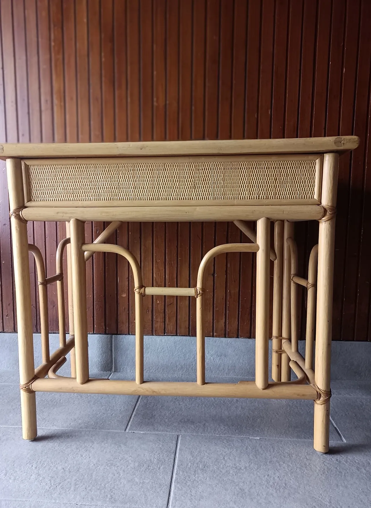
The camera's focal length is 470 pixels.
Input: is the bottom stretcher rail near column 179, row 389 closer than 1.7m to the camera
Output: Yes.
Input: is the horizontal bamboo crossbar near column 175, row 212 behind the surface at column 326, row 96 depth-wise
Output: No.
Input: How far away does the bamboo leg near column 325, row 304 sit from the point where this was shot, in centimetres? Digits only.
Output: 111
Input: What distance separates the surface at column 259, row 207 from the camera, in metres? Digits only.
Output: 1.09
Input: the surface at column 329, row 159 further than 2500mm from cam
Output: No.
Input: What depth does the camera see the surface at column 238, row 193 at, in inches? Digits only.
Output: 43
